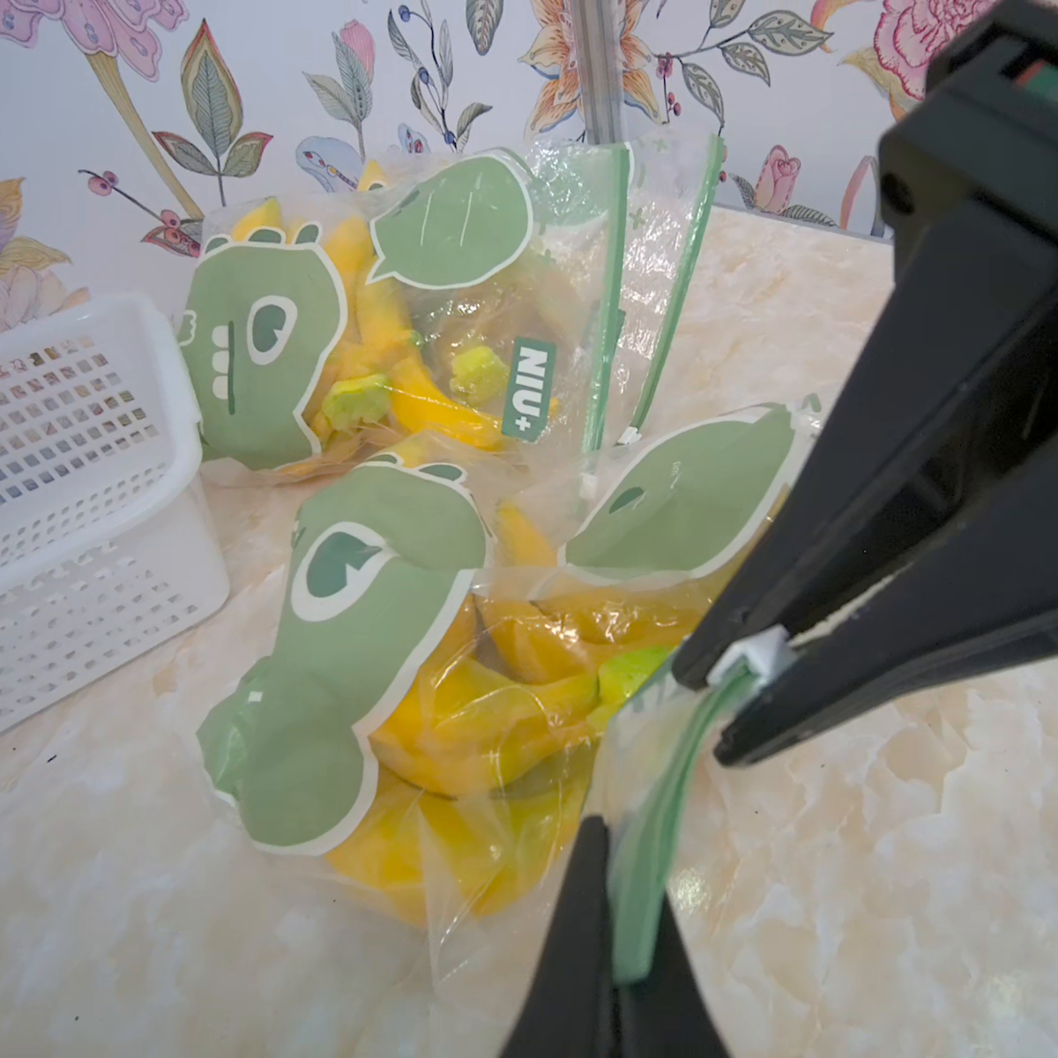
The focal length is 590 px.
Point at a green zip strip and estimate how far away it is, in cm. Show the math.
Pixel: (713, 163)
Endpoints: (638, 429), (721, 138)
Apparent size = √((721 - 638)² + (429 - 138)²) = 303 px
True size ≈ 22.3 cm
Depth = focal length × true size / apparent size = 590 × 22.3 / 303 = 43.4 cm
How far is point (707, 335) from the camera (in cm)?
49.7
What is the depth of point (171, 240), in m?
0.49
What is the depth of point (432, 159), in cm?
63.6
